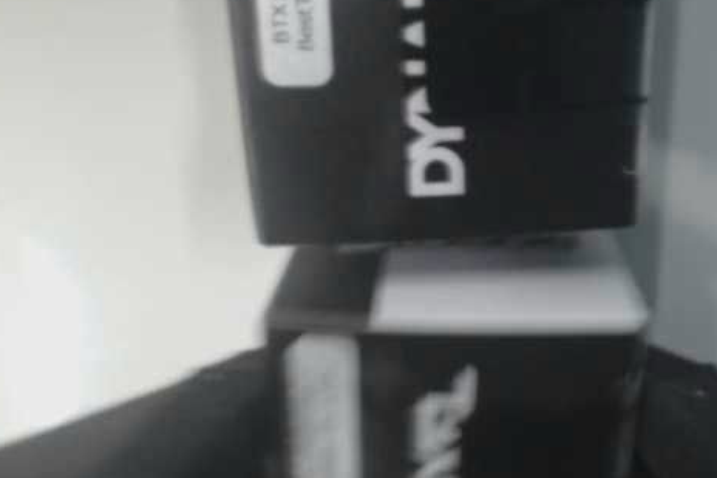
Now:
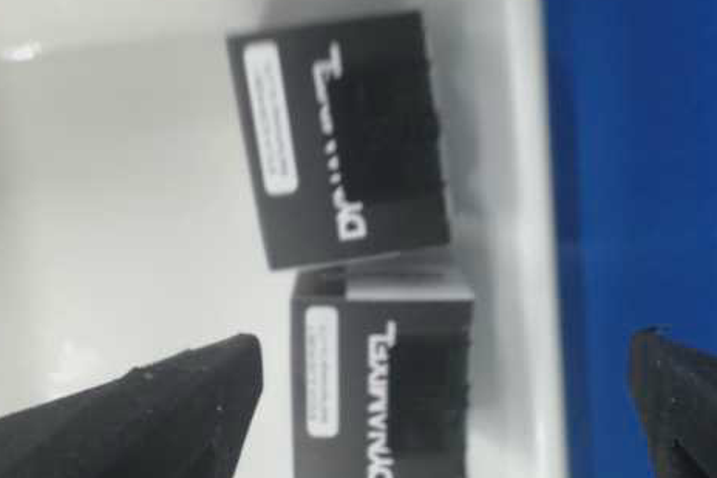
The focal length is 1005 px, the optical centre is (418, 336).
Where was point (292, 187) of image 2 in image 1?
[321, 77]
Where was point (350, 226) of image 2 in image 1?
[432, 172]
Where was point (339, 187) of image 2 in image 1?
[420, 90]
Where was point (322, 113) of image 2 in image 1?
out of view
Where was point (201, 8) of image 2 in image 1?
out of view
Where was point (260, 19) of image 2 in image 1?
out of view
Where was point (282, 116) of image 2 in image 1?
out of view
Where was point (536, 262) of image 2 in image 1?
out of view
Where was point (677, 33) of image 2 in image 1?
out of view
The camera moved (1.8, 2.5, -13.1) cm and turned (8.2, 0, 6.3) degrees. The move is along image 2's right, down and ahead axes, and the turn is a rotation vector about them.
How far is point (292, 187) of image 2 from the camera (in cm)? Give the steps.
Match in image 1: (321, 77)
Lens distortion: small
Without the rotation = (321, 77) rotated by (-8.2, 0, -6.3) degrees = (304, 237)
Disparity in y = 237 − 187 = 50 px
Pixels from centre = 237 − 336 = -99 px
Depth = (focal length × move down − pixels from centre × move ahead) / disparity = (1005 × 2.5 − (-99) × (-13.1)) / 50 = (2512.5 − 1296.9) / 50 = 1215.6 / 50 = 24.3 cm
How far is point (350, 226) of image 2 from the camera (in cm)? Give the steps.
Match in image 1: (432, 172)
Lens distortion: small
Without the rotation = (432, 172) rotated by (-8.2, 0, -6.3) degrees = (422, 316)
Disparity in y = 316 − 226 = 90 px
Pixels from centre = 316 − 336 = -20 px
Depth = (focal length × move down − pixels from centre × move ahead) / disparity = (1005 × 2.5 − (-20) × (-13.1)) / 90 = (2512.5 − 262) / 90 = 2250.5 / 90 = 25.0 cm
